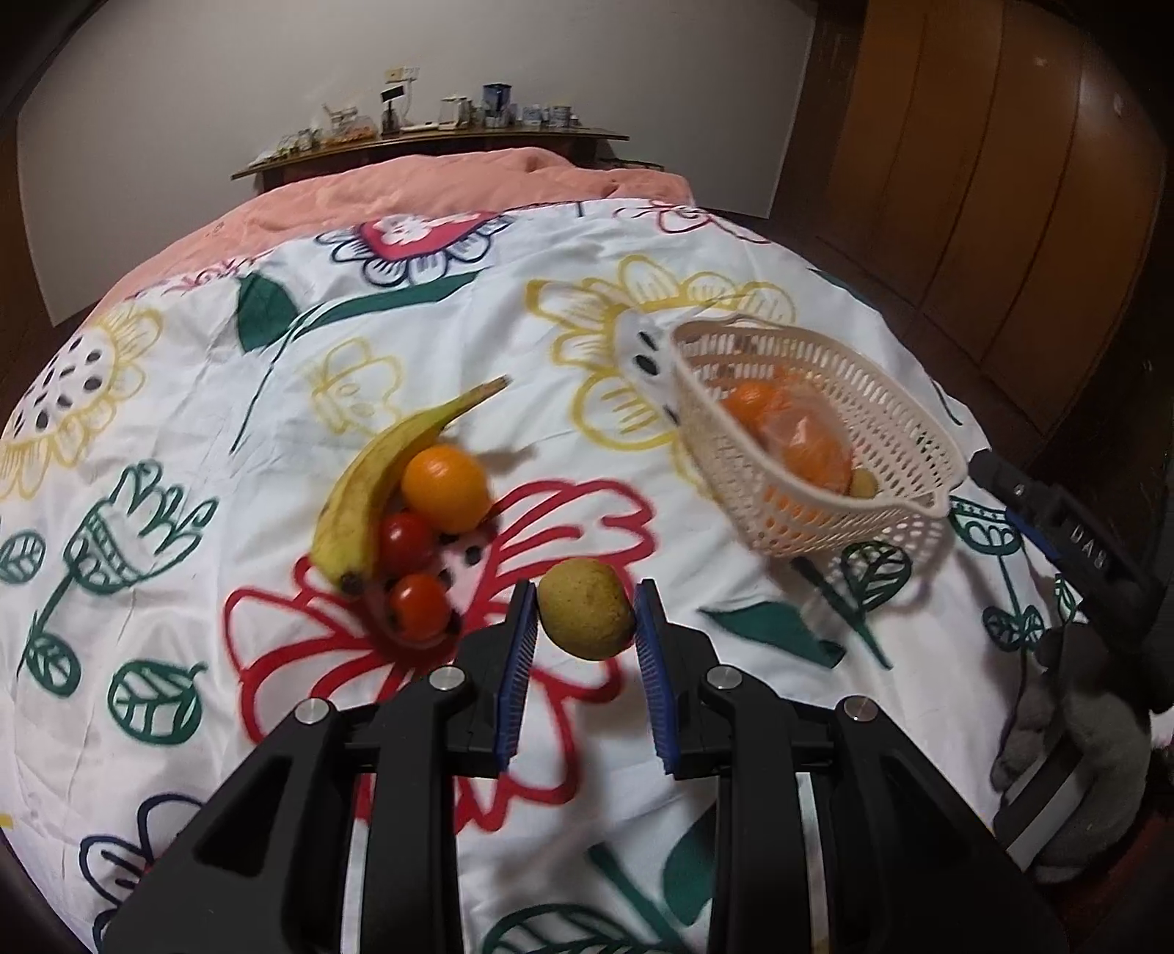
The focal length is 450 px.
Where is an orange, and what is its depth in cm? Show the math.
Pixel: (445, 489)
Edge pixels: (413, 457), (484, 519)
Apparent size = sqrt((484 - 413)^2 + (519 - 457)^2) = 94 px
Actual size ≈ 4.4 cm
Distance = focal length * actual size / apparent size = 450 * 4.4 / 94 = 21.1 cm
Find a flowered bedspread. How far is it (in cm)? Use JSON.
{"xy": [221, 412], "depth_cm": 24.9}
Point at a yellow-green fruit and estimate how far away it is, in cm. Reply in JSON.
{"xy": [586, 618], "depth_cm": 11.0}
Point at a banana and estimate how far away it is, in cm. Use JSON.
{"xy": [382, 470], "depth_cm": 19.7}
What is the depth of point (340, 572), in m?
0.136
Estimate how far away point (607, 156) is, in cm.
226.2
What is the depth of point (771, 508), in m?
0.178
